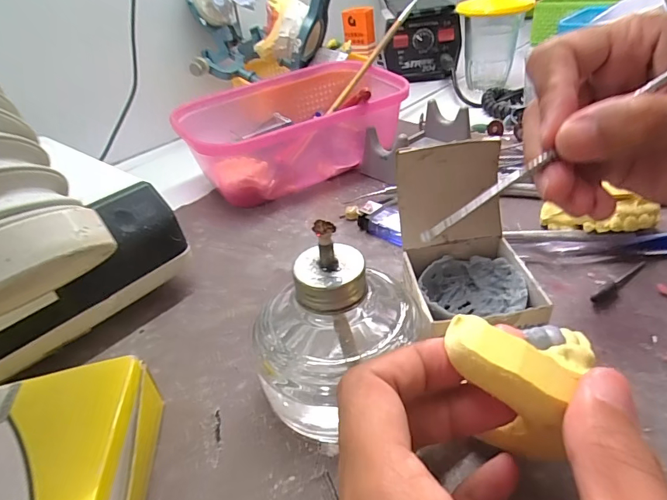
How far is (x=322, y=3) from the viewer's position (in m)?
0.418

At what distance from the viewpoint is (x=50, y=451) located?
0.153 metres

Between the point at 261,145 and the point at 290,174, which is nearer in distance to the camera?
the point at 261,145

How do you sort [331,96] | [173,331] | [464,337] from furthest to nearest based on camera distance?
[331,96] > [173,331] > [464,337]

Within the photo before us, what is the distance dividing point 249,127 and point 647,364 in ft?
1.149

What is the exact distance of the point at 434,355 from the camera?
5.30 inches

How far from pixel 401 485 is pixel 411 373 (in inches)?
1.54

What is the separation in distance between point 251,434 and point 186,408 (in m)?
0.037

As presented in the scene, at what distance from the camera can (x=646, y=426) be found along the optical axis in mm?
171

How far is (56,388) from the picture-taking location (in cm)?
17.5

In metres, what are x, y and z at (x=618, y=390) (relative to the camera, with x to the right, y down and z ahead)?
(0.076, 0.038, 0.114)

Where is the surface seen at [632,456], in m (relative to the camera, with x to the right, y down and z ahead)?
(0.069, 0.047, 0.098)

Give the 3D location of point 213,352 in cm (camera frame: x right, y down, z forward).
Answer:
(-6.4, 5.5, 22.6)

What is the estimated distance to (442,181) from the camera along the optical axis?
0.705 feet

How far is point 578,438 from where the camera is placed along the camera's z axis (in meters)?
0.106

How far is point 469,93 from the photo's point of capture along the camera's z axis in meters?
0.539

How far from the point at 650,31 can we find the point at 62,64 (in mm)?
648

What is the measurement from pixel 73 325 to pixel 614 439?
23.7 cm

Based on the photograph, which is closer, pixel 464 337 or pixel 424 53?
pixel 464 337

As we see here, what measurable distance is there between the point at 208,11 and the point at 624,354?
47.7 cm

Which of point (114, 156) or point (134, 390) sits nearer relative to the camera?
point (134, 390)

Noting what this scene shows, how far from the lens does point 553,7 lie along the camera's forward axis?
667 millimetres

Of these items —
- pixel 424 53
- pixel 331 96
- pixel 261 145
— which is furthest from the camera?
pixel 424 53
